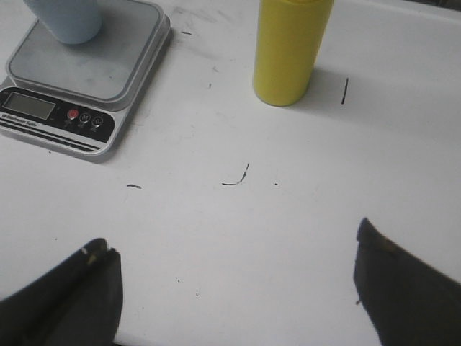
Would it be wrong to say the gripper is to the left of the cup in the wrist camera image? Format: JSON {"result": "no"}
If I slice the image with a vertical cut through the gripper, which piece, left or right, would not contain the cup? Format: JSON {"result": "left"}
